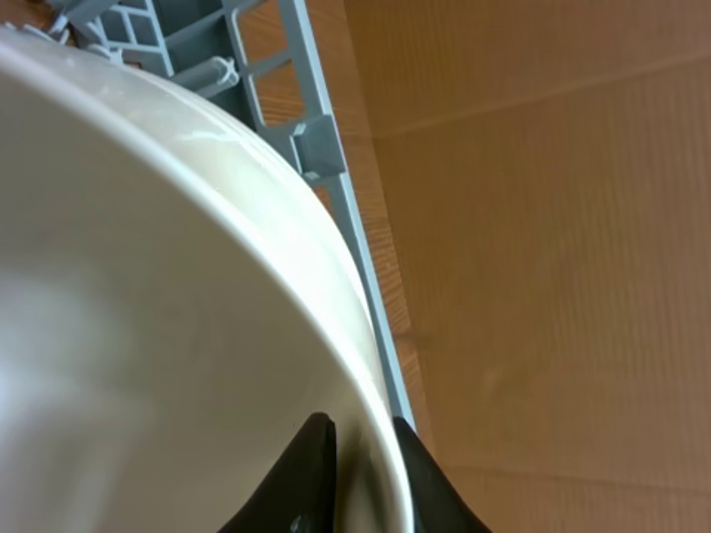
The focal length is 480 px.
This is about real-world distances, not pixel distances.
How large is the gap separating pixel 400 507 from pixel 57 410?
110 millimetres

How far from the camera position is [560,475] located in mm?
496

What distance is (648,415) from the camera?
44.5cm

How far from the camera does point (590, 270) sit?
1.450 feet

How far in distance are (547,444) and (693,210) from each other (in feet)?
0.866

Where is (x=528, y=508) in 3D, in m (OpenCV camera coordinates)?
(0.187, 0.263, 0.521)

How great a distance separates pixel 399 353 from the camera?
49.9 centimetres

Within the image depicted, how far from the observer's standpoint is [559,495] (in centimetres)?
50.1

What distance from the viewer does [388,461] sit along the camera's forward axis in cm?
6.9

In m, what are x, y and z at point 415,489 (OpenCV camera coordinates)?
(0.008, 0.030, 0.064)

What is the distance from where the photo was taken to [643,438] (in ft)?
1.481

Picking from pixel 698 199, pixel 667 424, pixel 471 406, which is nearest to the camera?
pixel 698 199

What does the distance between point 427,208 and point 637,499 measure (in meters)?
0.353

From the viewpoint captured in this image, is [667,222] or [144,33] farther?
[667,222]

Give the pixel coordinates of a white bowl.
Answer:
(64, 296)

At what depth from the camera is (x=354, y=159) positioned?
1.515 ft

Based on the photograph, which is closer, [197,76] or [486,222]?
[197,76]

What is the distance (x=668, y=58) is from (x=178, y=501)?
0.455 m
